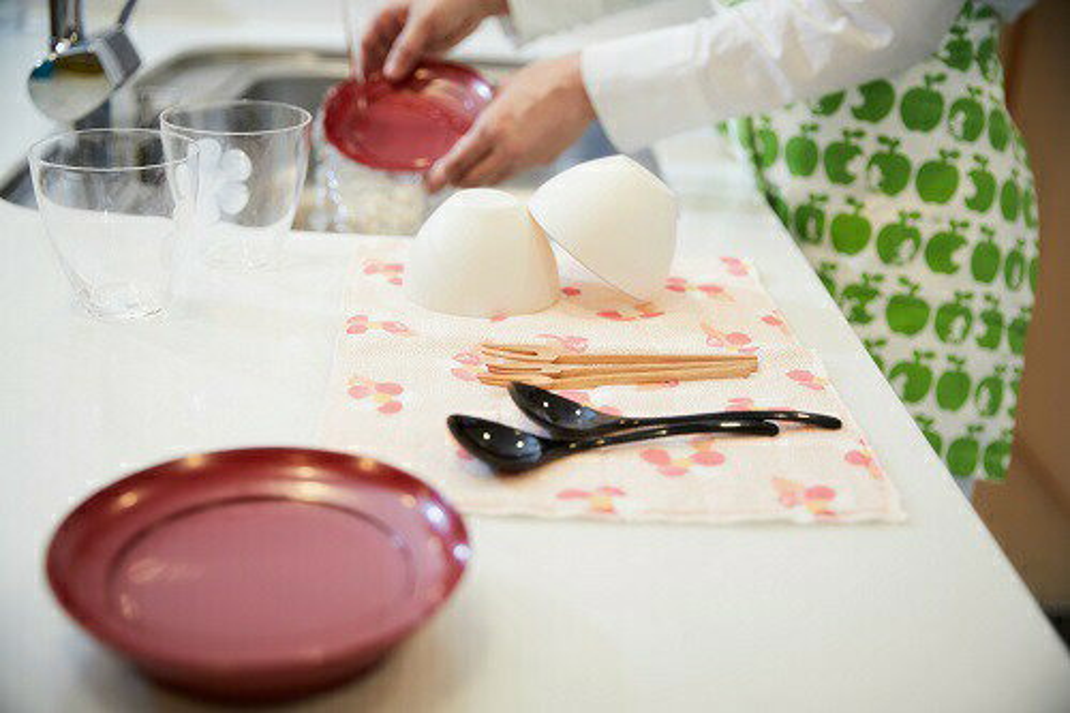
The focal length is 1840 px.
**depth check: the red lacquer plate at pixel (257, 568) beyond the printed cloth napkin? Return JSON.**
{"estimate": false}

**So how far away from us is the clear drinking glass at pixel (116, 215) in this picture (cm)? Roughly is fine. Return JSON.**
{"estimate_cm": 107}

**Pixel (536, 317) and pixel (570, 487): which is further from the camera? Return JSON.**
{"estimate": "pixel (536, 317)"}

